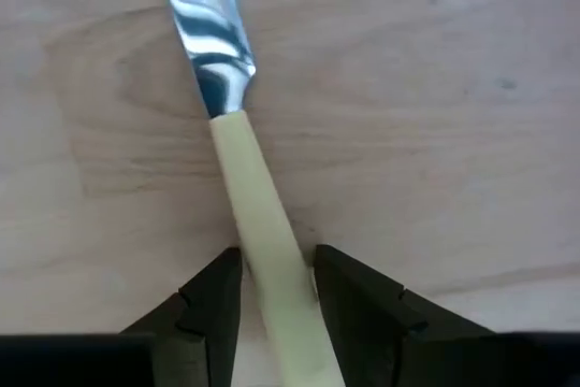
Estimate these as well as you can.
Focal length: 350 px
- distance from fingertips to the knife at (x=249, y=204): 0.020 metres
